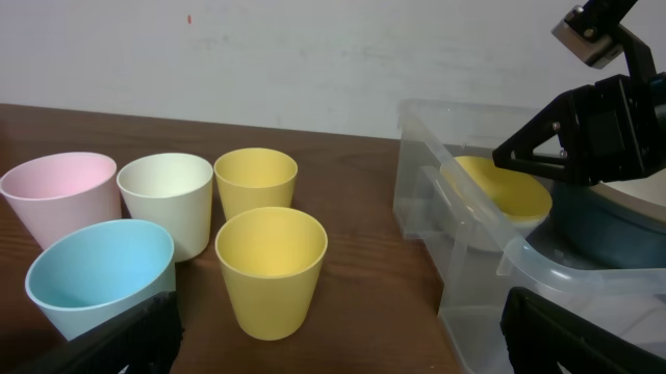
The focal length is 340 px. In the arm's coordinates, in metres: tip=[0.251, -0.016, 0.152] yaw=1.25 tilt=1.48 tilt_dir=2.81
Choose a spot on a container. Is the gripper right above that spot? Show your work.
Container: pixel (616, 297)
Spot straight below the gripper: below the picture
Error right in the picture ≈ 0.147 m
Error up in the picture ≈ 0.050 m
Picture right, in the arm's axes = (cos(yaw), sin(yaw)) = (cos(1.25), sin(1.25)) = (0.315, 0.949)
Picture up, in the arm's axes = (-sin(yaw), cos(yaw)) = (-0.949, 0.315)
Move = error right · picture right + error up · picture up = 0.147 · (0.315, 0.949) + 0.050 · (-0.949, 0.315) = (-0.001, 0.155) m
Goal = tip + move = (0.251, -0.016) + (-0.001, 0.155) = (0.250, 0.139) m
Distance to move = √((-0.001)² + 0.155²) = 0.155 m
Lined up (within 0.02 m)? 0.155 ≥ 0.02, so no
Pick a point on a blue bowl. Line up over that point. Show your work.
Blue bowl: pixel (105, 268)
Spot straight below the gripper: below the picture
Error right in the picture ≈ -0.149 m
Error up in the picture ≈ 0.110 m
Picture right, in the arm's axes = (cos(yaw), sin(yaw)) = (cos(1.25), sin(1.25)) = (0.315, 0.949)
Picture up, in the arm's axes = (-sin(yaw), cos(yaw)) = (-0.949, 0.315)
Move = error right · picture right + error up · picture up = -0.149 · (0.315, 0.949) + 0.110 · (-0.949, 0.315) = (-0.151, -0.107) m
Goal = tip + move = (0.251, -0.016) + (-0.151, -0.107) = (0.100, -0.123) m
Distance to move = √((-0.151)² + (-0.107)²) = 0.185 m
Lined up to begin with (within 0.02 m)? 0.185 ≥ 0.02, so no
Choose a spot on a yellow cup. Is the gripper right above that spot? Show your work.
Yellow cup: pixel (272, 240)
Spot straight below the gripper: below the picture
Error right in the picture ≈ -0.037 m
Error up in the picture ≈ 0.146 m
Picture right, in the arm's axes = (cos(yaw), sin(yaw)) = (cos(1.25), sin(1.25)) = (0.315, 0.949)
Picture up, in the arm's axes = (-sin(yaw), cos(yaw)) = (-0.949, 0.315)
Move = error right · picture right + error up · picture up = -0.037 · (0.315, 0.949) + 0.146 · (-0.949, 0.315) = (-0.150, 0.011) m
Goal = tip + move = (0.251, -0.016) + (-0.150, 0.011) = (0.101, -0.005) m
Distance to move = √((-0.150)² + 0.011²) = 0.150 m
Lined up (within 0.02 m)? 0.150 ≥ 0.02, so no
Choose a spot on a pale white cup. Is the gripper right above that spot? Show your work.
Pale white cup: pixel (164, 181)
Spot straight below the gripper: below the picture
Error right in the picture ≈ -0.152 m
Error up in the picture ≈ 0.216 m
Picture right, in the arm's axes = (cos(yaw), sin(yaw)) = (cos(1.25), sin(1.25)) = (0.315, 0.949)
Picture up, in the arm's axes = (-sin(yaw), cos(yaw)) = (-0.949, 0.315)
Move = error right · picture right + error up · picture up = -0.152 · (0.315, 0.949) + 0.216 · (-0.949, 0.315) = (-0.253, -0.076) m
Goal = tip + move = (0.251, -0.016) + (-0.253, -0.076) = (-0.002, -0.092) m
Distance to move = √((-0.253)² + (-0.076)²) = 0.264 m
Lined up (within 0.02 m)? 0.264 ≥ 0.02, so no
